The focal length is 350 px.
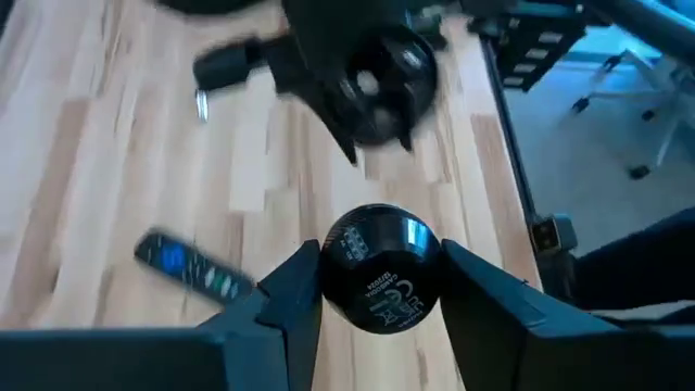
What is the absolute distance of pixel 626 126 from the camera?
1.627 metres

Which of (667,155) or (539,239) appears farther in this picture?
(667,155)

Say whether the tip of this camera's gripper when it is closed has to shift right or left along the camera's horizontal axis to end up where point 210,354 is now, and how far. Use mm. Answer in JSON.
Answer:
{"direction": "left", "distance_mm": 25}

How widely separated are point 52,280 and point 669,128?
2.260 metres

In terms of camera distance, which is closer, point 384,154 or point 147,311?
point 147,311

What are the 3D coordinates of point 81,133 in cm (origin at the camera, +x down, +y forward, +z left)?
(-8.4, 44.6, 34.4)

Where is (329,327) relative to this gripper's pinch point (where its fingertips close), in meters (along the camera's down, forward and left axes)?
(0.129, 0.294, 0.034)

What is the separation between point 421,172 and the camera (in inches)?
19.89

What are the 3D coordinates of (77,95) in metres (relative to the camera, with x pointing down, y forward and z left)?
(-0.138, 0.466, 0.365)

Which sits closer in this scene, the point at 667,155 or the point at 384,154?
the point at 384,154

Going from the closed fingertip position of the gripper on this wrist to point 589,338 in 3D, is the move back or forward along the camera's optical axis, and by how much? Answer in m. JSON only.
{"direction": "back", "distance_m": 0.061}

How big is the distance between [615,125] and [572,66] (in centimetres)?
36.1

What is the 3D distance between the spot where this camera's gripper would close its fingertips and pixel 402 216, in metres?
0.018

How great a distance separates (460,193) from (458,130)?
108mm

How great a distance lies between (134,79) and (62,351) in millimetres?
562

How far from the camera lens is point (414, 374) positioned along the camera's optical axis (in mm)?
398

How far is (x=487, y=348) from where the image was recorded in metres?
0.076

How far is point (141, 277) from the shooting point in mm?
392

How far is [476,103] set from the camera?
0.573 metres

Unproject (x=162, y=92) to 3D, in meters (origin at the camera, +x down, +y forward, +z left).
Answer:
(-0.148, 0.489, 0.263)

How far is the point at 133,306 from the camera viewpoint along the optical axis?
379 millimetres

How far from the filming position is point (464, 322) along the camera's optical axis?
0.087 m

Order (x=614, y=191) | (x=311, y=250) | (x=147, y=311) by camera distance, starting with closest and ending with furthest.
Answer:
(x=311, y=250), (x=147, y=311), (x=614, y=191)

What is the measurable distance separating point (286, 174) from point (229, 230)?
10.3 cm

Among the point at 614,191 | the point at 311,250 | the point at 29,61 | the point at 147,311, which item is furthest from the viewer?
the point at 614,191

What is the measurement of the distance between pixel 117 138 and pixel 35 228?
0.138 metres

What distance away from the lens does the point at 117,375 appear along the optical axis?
3.6 centimetres
